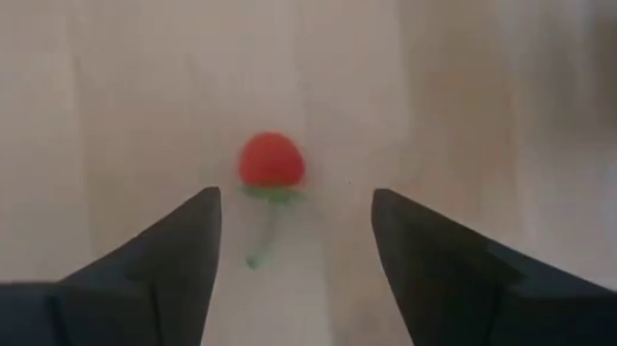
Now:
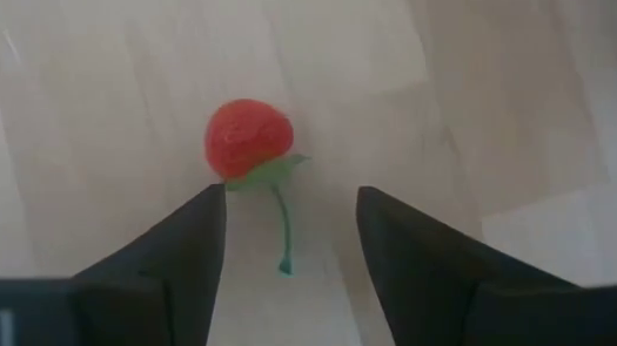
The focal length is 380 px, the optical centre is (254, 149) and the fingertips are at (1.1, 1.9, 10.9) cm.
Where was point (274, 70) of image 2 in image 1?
[298, 111]
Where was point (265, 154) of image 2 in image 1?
[281, 181]
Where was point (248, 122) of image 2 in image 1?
[273, 155]
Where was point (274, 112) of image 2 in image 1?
[293, 149]
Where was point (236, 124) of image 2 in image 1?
[264, 155]
